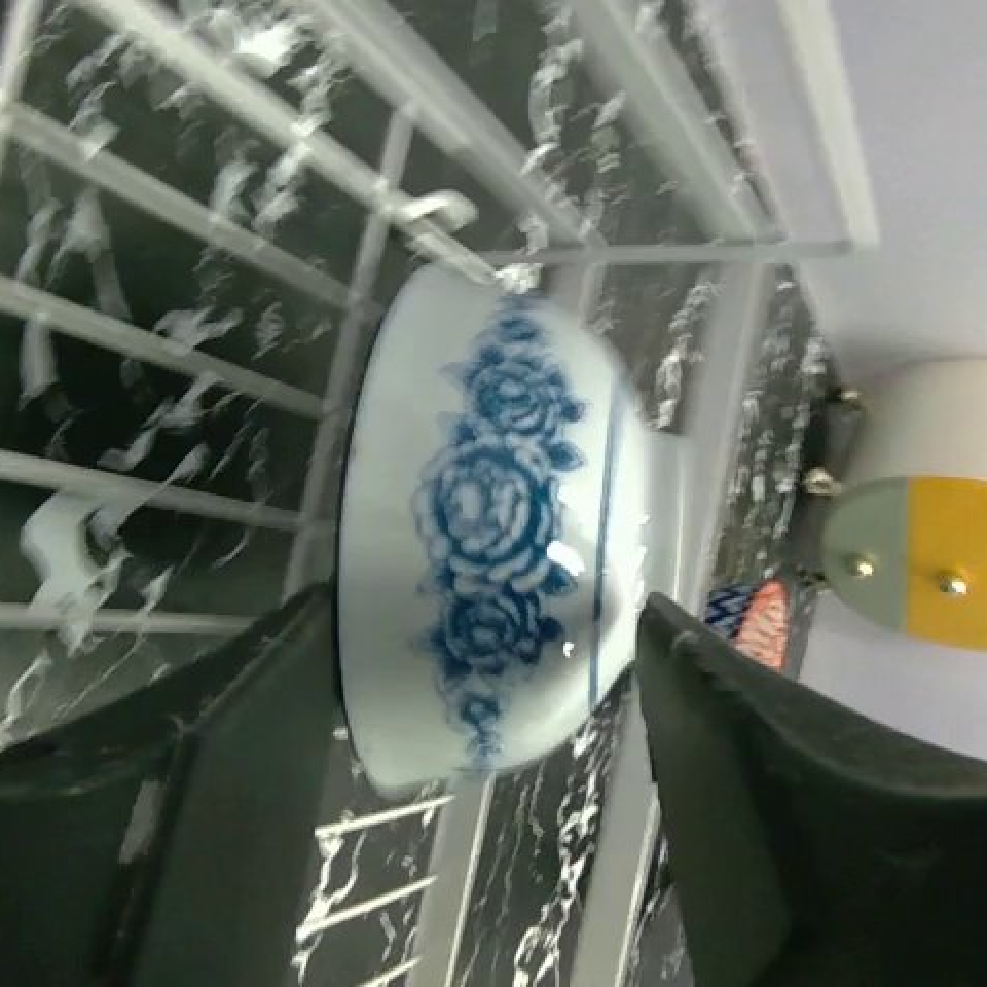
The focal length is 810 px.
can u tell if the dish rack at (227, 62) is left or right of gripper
Left.
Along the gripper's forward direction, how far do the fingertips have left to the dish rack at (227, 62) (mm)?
Roughly 135 mm.
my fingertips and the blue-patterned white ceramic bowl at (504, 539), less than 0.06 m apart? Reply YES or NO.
YES.
